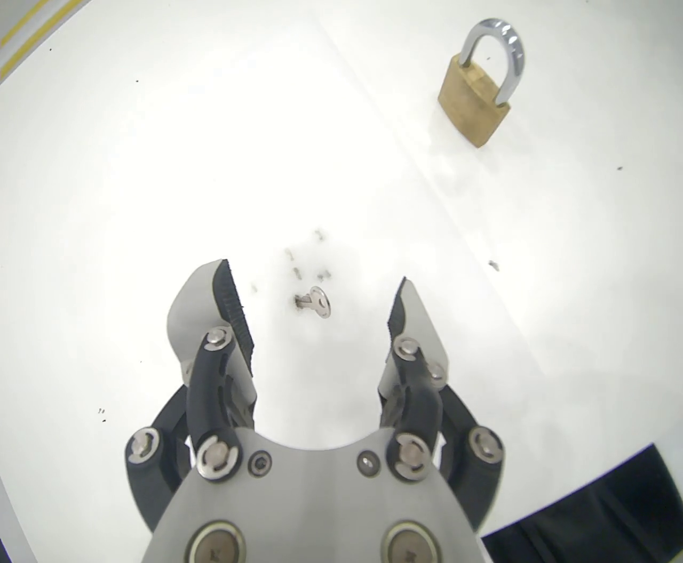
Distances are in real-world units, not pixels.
Input: Say how far the point at (46, 376) is from the point at (437, 53). Round it.
Output: 41 cm.
Input: Please give distance of the brass padlock @ (474, 101) from the small silver key @ (318, 303). Round it.
Output: 15 cm.
Input: How far into the scene is the point at (164, 130), counting from the camera? Round it.
Output: 20 cm.
Input: For this image, determine the depth of the brass padlock @ (474, 101). Round it.
Output: 14 cm.
Input: What distance separates the small silver key @ (318, 303) from the camera? Round it.
Output: 17 cm.
